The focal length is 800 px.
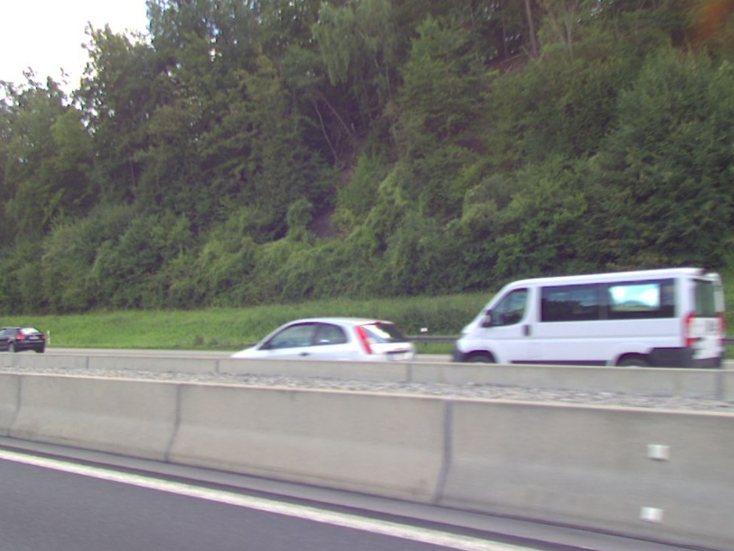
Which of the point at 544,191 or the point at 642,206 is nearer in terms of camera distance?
the point at 642,206

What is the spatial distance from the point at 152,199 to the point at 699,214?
52.1m

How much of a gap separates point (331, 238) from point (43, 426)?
56.4 meters

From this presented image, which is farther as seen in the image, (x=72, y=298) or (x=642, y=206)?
(x=72, y=298)

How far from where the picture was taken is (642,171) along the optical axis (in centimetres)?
4454

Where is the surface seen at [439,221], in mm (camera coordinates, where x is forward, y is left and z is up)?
(58027, -4991, 3706)

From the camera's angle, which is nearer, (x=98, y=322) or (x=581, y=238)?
(x=581, y=238)

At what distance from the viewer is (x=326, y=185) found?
68303mm

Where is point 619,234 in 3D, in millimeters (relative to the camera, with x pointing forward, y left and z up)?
(45295, -13668, 2115)

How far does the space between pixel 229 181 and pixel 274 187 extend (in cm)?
925

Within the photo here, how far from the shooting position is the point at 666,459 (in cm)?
565

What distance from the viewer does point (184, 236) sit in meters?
69.1

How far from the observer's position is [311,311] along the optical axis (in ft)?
164

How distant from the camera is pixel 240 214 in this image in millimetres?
67485

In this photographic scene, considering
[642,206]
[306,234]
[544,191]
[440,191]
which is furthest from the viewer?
[306,234]

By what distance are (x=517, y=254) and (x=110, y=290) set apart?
3942 cm

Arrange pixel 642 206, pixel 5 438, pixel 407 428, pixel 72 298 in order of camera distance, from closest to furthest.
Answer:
1. pixel 407 428
2. pixel 5 438
3. pixel 642 206
4. pixel 72 298

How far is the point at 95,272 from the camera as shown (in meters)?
71.4

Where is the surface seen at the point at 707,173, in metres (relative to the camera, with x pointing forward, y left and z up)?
(43.31, -17.41, 5.01)

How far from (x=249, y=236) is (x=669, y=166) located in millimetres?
34909

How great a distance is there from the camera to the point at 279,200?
6725 centimetres

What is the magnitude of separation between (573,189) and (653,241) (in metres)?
6.33

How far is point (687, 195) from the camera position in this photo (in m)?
42.9
